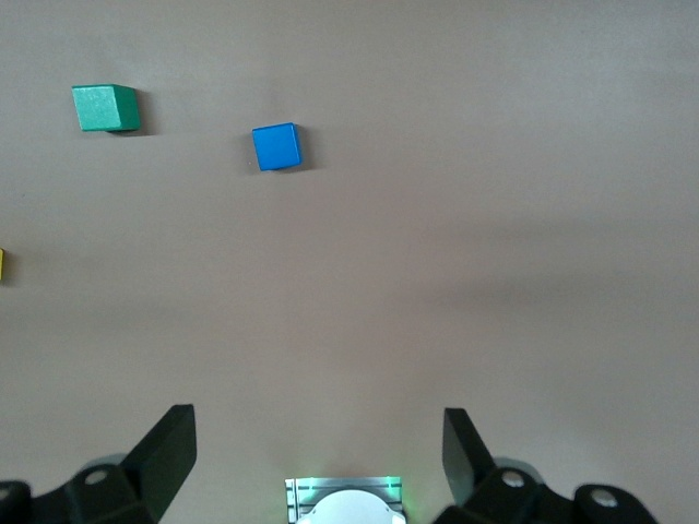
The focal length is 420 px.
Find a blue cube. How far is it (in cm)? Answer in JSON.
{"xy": [277, 146], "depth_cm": 50.4}
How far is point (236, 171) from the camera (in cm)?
55.8
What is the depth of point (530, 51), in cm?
52.0
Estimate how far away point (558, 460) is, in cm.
70.4
